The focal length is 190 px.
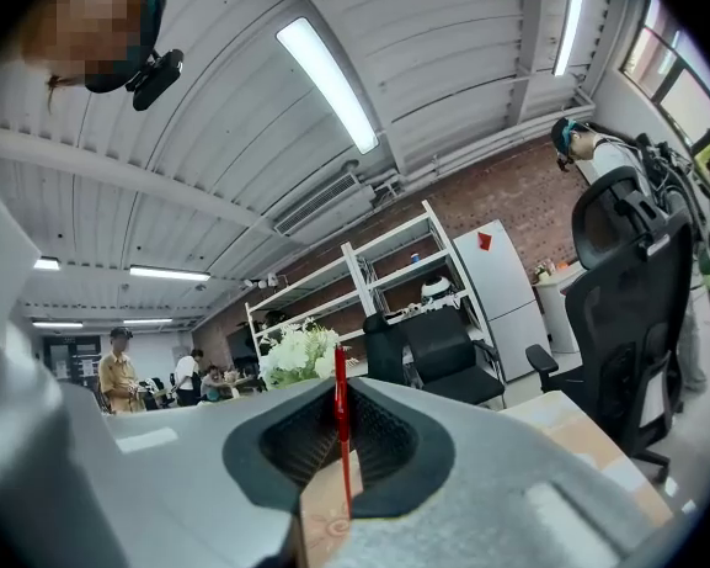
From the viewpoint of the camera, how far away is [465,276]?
5.067ft

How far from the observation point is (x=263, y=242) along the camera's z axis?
2878 mm

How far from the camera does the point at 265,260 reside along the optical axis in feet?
11.098

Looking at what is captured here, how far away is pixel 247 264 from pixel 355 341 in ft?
8.339

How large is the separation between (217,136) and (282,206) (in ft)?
4.008

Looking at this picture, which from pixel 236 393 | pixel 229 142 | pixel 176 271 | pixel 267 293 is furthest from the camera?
pixel 267 293

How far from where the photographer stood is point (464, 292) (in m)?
1.541

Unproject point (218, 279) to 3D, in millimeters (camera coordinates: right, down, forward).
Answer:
(-2806, -113, 3289)

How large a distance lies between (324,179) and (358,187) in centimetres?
44.7

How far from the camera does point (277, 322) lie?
2.630 m

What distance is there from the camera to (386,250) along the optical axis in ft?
7.686

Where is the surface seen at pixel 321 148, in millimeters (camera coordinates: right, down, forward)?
(-340, -1434, 1700)

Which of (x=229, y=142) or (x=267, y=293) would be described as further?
(x=267, y=293)

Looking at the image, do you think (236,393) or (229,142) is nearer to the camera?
(229,142)

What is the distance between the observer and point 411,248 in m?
2.366

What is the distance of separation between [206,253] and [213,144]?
73.66 inches

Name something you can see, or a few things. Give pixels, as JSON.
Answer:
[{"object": "stick", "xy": [340, 407]}]

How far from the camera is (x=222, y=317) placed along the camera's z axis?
392.4cm
